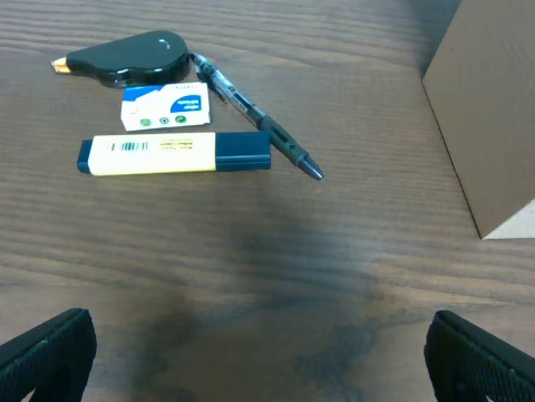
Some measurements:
Operator: How much is the width of the highlighter at pixel 142,154 in cm?
Robot: 2.5 cm
Operator: Please estimate the real-world length of the white eraser, taking its longest visible dimension. I need it in cm.
Robot: 5.5 cm
Operator: Could you estimate how far the black tape dispenser is from the camera in cm?
Robot: 25.3 cm
Operator: Actual length of the highlighter at pixel 142,154, please. I need it in cm.
Robot: 11.4 cm
